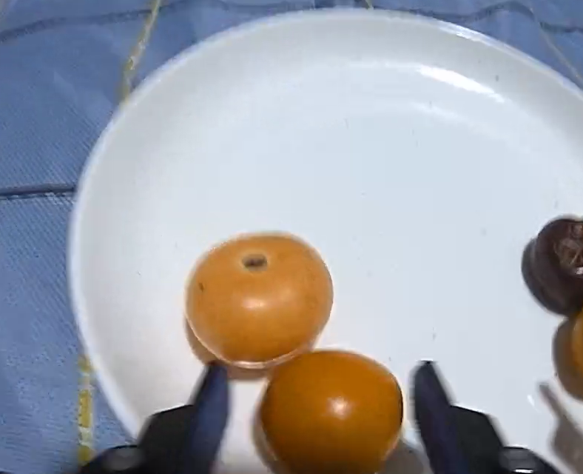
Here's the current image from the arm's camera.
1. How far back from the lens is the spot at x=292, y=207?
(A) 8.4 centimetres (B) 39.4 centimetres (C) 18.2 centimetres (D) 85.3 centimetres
C
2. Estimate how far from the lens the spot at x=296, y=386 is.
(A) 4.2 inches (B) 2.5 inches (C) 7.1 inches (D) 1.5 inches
A
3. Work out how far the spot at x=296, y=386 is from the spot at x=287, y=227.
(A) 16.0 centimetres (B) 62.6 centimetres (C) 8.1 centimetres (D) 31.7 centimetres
C
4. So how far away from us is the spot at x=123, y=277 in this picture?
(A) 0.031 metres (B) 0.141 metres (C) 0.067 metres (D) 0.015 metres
B
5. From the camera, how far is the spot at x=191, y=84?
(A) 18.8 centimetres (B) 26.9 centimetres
A
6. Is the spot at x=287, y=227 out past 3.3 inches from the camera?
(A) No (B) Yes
B
